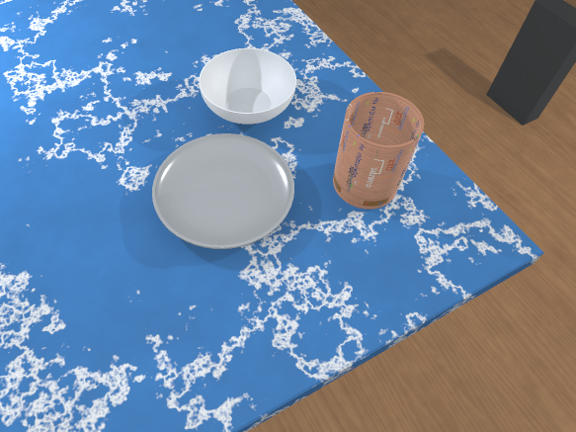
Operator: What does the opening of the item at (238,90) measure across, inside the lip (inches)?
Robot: 4.9
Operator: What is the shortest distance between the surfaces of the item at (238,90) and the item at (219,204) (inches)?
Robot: 0.6
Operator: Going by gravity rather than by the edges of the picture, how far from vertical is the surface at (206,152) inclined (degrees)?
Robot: 70
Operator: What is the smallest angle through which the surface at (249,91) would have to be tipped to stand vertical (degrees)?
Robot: 87
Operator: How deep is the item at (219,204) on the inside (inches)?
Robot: 0.6
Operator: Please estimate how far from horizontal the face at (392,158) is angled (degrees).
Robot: 90
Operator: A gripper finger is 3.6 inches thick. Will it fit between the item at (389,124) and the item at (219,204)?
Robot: no
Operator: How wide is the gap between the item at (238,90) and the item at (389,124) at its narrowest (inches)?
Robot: 3.7
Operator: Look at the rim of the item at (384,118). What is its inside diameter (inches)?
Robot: 3.0
